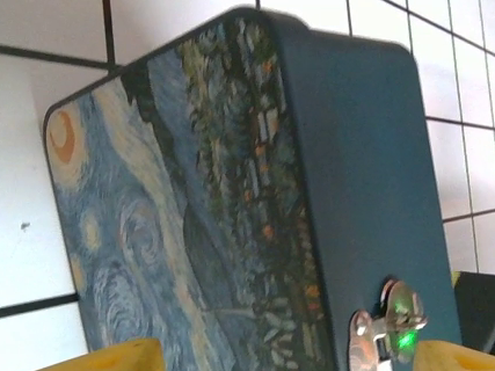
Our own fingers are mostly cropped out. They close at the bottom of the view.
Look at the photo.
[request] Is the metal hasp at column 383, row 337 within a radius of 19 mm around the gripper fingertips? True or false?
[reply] false
